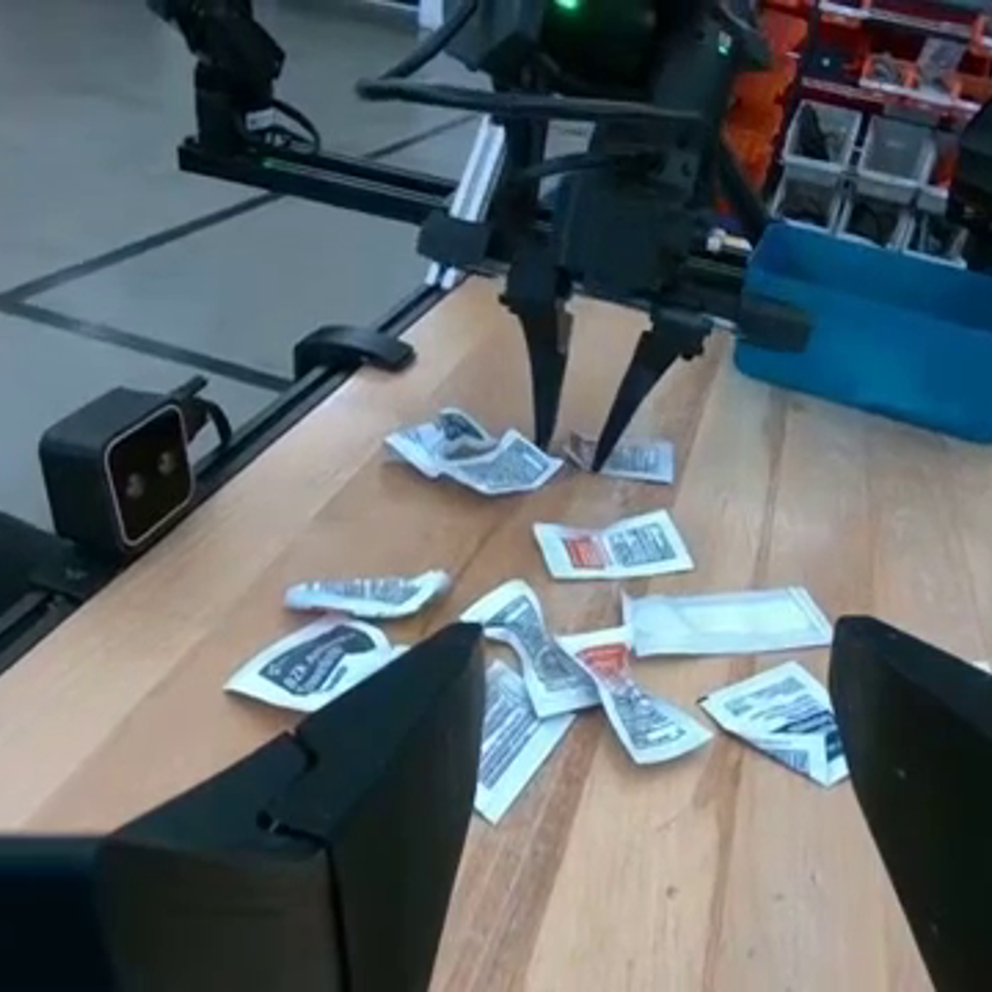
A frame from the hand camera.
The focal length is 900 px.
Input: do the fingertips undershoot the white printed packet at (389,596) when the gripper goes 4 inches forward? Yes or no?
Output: yes
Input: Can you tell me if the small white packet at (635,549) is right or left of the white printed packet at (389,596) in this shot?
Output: right
